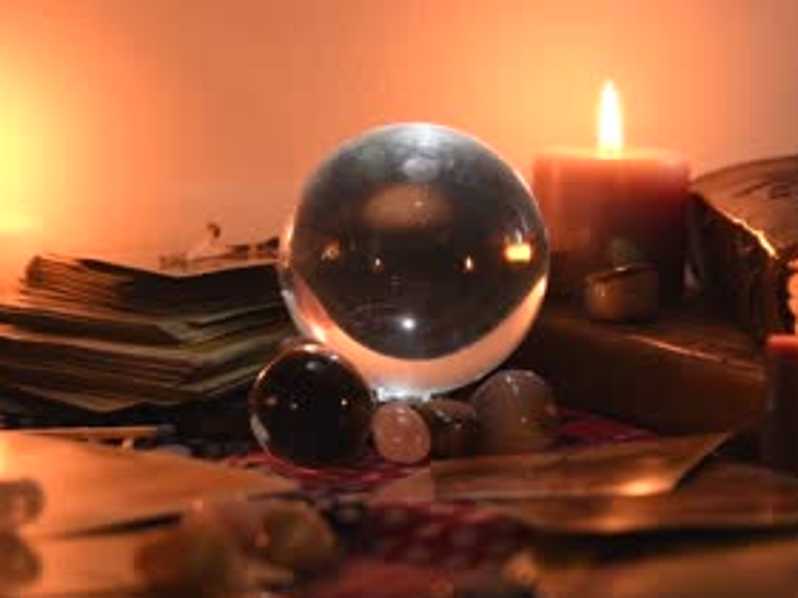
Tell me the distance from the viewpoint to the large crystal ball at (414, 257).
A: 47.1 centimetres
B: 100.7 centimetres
B
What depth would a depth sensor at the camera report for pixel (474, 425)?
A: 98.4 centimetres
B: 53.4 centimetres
A
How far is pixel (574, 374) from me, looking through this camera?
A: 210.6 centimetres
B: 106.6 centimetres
B
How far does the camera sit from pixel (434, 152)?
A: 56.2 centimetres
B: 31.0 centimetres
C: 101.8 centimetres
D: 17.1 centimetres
C
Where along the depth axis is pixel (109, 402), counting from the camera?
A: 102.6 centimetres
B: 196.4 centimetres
A
